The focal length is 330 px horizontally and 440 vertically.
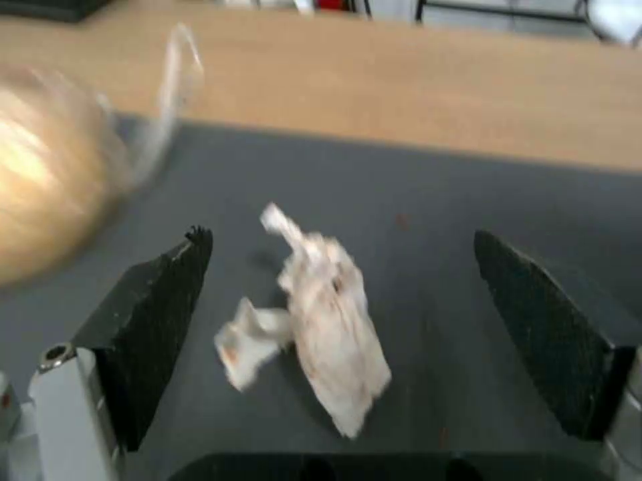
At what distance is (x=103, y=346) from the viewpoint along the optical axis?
0.228 ft

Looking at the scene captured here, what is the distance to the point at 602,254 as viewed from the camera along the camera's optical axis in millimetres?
189

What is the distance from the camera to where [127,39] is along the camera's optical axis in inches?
13.61

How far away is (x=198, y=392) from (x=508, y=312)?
11.7 centimetres

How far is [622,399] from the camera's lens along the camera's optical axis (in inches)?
2.78

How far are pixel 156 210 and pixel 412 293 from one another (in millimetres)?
150

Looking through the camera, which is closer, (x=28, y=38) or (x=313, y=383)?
(x=313, y=383)

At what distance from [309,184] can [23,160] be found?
5.64 inches

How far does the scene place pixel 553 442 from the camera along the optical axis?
12.6 centimetres

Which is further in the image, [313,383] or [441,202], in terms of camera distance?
[441,202]

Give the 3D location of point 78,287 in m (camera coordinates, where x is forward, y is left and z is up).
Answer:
(0.156, 0.118, -0.018)

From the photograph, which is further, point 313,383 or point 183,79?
point 183,79

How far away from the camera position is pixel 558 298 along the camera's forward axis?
0.278 feet

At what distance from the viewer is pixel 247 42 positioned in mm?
356

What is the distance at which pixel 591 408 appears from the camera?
7.4 centimetres

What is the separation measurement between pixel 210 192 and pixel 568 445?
201mm

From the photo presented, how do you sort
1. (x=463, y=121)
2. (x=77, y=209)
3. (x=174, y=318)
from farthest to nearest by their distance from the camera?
1. (x=463, y=121)
2. (x=77, y=209)
3. (x=174, y=318)

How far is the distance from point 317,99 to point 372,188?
0.343 ft

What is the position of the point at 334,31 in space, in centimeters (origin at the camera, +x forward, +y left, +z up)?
(39.2, -1.5, 18.7)

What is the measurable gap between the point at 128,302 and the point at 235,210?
0.116m

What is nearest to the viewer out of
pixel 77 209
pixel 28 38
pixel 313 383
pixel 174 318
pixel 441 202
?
pixel 174 318

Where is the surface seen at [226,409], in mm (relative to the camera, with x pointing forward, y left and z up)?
(127, 38, -51)

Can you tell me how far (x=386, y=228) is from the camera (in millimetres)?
192
